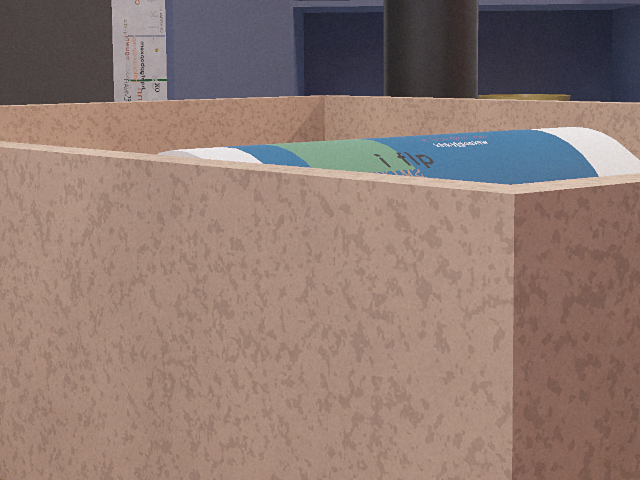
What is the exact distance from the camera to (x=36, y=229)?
30.1 centimetres

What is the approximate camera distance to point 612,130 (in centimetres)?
54.7

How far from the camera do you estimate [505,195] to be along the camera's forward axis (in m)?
0.197

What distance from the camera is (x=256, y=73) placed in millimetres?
2163

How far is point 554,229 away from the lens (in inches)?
7.92

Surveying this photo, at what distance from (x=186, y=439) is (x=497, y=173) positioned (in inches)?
6.18

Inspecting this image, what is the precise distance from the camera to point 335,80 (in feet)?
8.366

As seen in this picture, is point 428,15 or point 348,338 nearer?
point 348,338

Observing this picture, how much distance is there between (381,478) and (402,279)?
32mm

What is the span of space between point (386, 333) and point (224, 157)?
140 mm

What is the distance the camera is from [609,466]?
0.214 metres

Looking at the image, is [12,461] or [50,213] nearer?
[50,213]

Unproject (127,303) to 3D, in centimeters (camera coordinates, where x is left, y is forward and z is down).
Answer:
(3.7, 27.5, 1.2)

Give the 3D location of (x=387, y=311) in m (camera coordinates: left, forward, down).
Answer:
(-0.010, 0.218, 0.011)

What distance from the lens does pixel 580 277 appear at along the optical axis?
206 millimetres

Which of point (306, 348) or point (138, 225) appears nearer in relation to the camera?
point (306, 348)

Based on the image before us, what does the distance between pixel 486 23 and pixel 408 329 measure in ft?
7.751

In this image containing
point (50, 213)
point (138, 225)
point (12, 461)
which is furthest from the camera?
point (12, 461)

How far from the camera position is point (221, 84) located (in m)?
2.098

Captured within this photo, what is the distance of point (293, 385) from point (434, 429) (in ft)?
0.110

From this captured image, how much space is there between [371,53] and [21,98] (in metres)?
1.700

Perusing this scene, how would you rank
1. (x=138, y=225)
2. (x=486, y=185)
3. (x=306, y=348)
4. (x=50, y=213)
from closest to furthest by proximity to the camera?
(x=486, y=185), (x=306, y=348), (x=138, y=225), (x=50, y=213)

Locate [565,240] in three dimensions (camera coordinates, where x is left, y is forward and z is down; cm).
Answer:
(-3.5, 20.3, 0.0)
